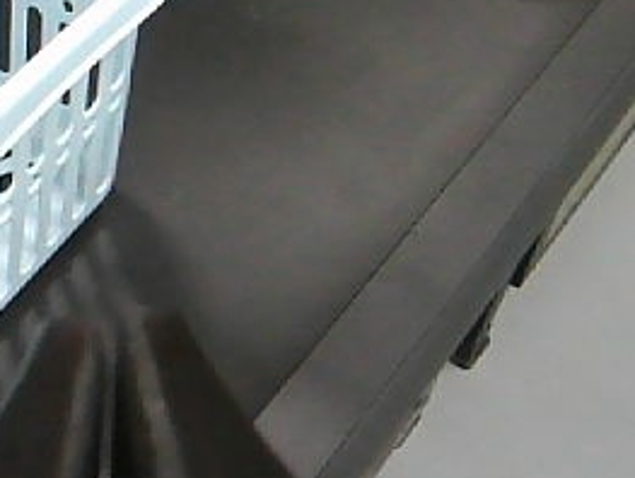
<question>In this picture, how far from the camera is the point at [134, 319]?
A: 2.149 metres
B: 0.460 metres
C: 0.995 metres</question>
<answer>B</answer>
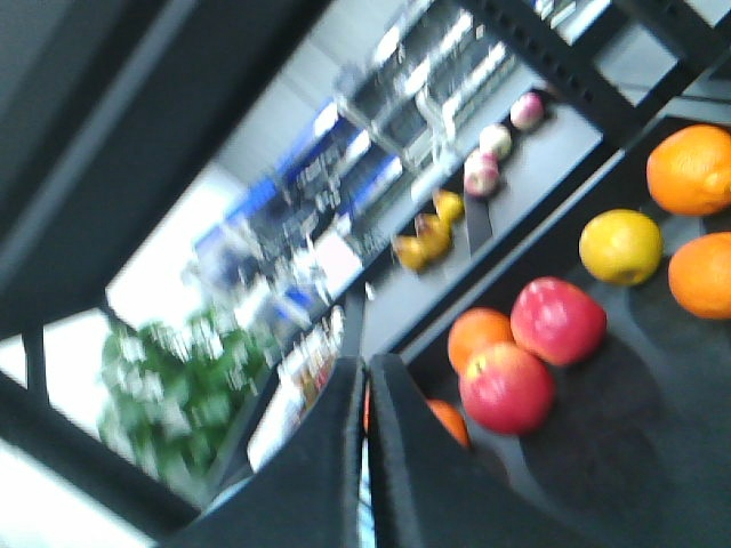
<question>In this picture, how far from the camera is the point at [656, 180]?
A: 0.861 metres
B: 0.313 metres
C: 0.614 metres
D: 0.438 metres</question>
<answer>C</answer>
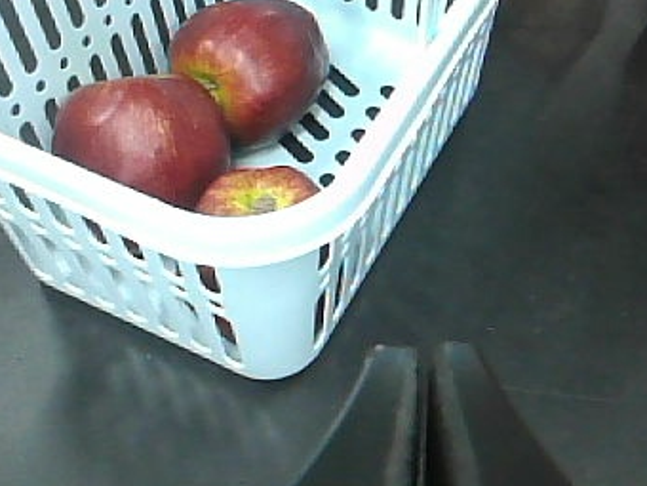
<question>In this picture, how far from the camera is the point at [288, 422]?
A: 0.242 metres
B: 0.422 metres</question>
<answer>B</answer>
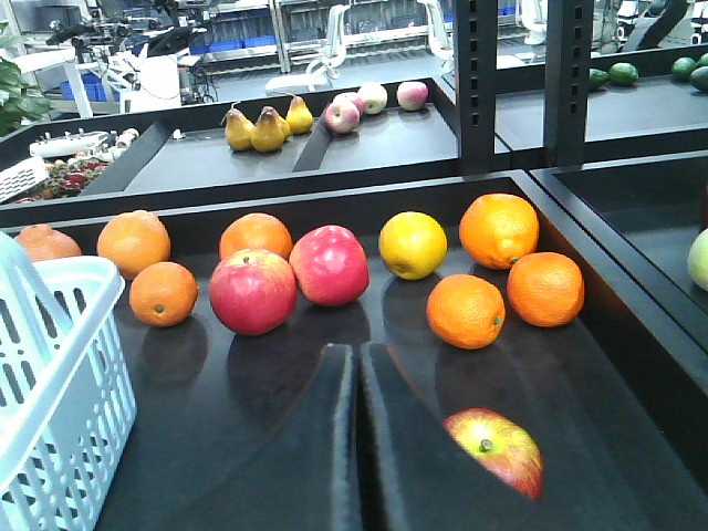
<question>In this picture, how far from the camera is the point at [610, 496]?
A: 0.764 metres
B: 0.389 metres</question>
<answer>B</answer>
